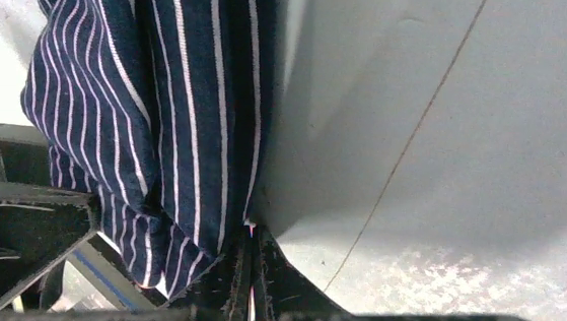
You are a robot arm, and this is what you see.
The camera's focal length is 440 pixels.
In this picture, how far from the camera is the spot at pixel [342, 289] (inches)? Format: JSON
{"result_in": 5.4}
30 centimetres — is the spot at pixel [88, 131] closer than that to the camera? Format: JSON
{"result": true}
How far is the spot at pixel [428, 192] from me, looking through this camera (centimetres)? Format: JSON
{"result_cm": 9.3}
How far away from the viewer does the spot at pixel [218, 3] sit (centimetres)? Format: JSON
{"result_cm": 8.6}
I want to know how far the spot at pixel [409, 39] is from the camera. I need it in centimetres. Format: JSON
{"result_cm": 7.6}
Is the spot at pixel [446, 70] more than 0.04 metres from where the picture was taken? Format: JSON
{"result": true}
